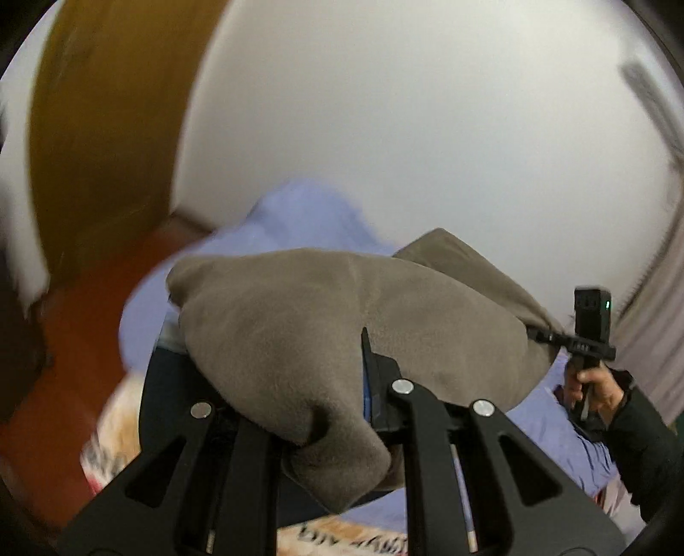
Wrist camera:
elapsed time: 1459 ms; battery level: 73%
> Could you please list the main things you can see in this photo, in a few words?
Cloth, gripper, bedding, door, wall, hand
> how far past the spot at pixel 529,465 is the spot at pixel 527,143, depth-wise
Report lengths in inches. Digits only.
30.7
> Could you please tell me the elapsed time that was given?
1459 ms
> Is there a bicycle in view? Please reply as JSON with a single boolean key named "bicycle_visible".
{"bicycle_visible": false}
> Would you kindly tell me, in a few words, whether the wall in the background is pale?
Yes, it is pale.
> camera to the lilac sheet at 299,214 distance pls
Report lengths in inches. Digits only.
28.5
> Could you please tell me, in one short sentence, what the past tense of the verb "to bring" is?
The past tense of "to bring" is "brought".
